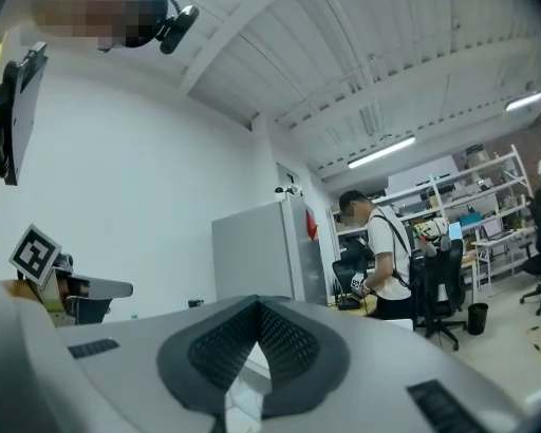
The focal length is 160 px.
Do you have the person in sight? Yes or no? Answer: Yes.
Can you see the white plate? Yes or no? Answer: No.
What's the distance to the spot at pixel 290,202 from the camera position, in cm? Leave out the unit. Answer: 74.2
Can you see a grey cabinet? Yes or no? Answer: Yes.
